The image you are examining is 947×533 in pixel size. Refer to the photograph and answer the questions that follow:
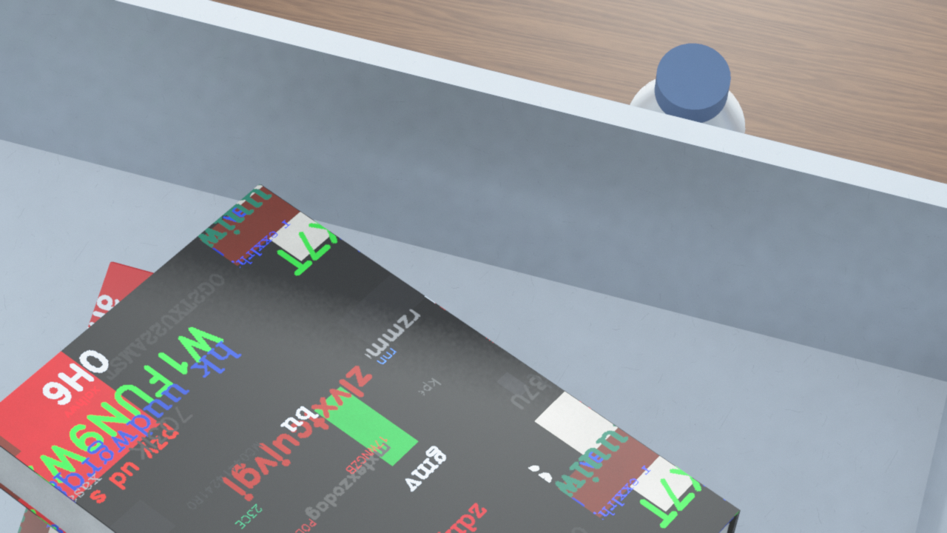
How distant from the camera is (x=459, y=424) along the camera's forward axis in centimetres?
112.6

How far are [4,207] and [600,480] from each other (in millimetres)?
344

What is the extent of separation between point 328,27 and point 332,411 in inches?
48.68

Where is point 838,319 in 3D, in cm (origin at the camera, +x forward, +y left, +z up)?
(125.6, -15.6, -2.3)

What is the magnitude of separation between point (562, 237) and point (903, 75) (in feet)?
3.654

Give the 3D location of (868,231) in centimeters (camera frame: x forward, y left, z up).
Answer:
(117.1, -15.7, 1.4)

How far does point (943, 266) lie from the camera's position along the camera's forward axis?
118.2 cm

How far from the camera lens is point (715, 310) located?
4.210ft

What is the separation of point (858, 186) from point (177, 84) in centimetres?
28.9

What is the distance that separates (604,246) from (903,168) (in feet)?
3.522

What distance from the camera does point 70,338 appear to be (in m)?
1.291

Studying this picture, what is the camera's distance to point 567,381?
4.212 ft

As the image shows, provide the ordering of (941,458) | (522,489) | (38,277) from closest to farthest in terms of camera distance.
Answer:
(522,489), (941,458), (38,277)

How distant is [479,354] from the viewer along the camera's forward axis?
114.9 centimetres

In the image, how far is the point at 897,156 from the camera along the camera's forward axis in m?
2.293

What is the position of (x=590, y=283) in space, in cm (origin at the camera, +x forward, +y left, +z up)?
(129.5, -5.1, -0.8)

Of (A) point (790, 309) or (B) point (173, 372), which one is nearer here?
(B) point (173, 372)

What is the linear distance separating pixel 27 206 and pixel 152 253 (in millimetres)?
61

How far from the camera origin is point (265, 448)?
111.1 centimetres

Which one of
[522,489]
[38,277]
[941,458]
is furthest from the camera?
[38,277]

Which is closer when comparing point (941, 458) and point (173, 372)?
point (173, 372)

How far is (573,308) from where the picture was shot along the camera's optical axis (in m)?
1.298

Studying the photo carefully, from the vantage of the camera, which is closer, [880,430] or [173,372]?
[173,372]
